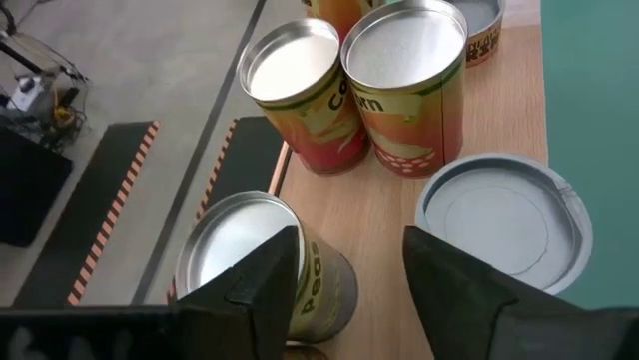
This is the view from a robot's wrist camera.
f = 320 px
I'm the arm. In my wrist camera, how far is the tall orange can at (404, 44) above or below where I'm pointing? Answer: 0.066 metres up
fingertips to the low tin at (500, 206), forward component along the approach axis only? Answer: Approx. 0.032 metres
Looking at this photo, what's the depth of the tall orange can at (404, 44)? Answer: Approx. 0.176 metres
